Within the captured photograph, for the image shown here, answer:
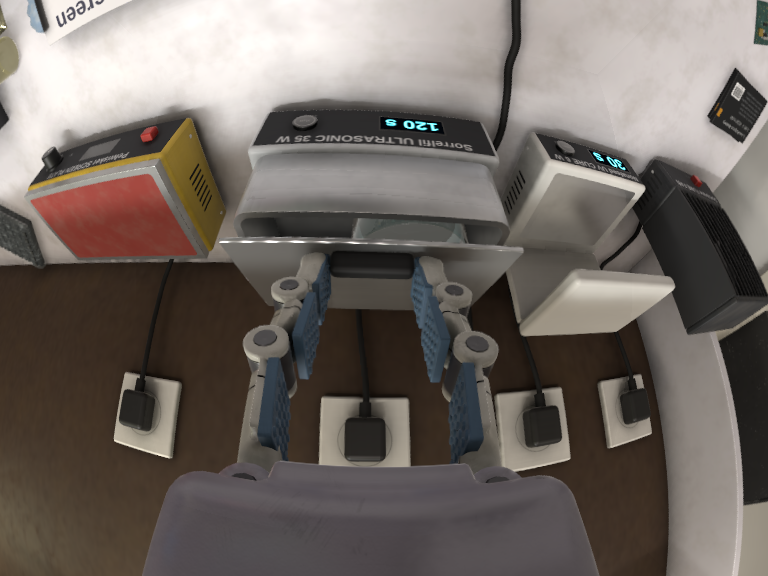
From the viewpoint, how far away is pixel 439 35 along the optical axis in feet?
0.500

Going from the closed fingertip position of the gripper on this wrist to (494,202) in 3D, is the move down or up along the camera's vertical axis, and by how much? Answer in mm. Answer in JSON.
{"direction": "up", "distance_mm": 50}

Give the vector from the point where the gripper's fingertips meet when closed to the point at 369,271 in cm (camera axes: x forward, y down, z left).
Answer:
(0.4, -1.1, 0.1)

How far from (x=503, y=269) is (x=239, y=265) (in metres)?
0.147

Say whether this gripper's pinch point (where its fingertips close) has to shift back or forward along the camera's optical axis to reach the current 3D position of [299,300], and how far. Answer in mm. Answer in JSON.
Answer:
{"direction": "back", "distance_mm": 22}

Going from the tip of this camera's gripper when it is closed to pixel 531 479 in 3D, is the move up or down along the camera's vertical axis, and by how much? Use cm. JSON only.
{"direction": "down", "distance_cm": 3.2}

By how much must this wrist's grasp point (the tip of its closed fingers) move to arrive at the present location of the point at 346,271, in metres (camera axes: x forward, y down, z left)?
(0.004, -0.011, 0.012)

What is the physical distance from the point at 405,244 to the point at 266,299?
0.120 metres

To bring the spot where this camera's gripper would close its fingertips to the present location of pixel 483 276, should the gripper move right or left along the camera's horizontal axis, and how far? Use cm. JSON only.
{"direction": "right", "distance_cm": 6.3}

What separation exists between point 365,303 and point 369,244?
8.3 cm

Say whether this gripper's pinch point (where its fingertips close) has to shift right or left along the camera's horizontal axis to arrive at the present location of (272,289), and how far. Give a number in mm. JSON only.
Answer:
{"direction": "left", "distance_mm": 38}

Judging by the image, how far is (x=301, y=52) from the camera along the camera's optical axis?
16.1cm

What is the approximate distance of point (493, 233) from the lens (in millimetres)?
176

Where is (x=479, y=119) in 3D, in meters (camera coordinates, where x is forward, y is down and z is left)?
(0.208, -0.127, -0.072)

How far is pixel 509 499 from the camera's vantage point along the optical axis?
0.042m

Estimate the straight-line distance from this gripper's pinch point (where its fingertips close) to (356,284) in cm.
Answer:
5.0

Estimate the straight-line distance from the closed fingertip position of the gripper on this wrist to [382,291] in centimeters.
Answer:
5.9

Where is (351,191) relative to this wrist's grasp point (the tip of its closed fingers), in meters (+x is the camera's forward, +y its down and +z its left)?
(0.018, -0.053, 0.011)

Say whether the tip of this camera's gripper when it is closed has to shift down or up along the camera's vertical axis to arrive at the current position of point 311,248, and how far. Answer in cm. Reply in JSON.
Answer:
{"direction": "up", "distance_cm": 2.2}

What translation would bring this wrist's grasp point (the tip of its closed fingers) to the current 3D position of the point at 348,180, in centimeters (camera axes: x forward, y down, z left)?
(2.2, -6.1, 1.3)
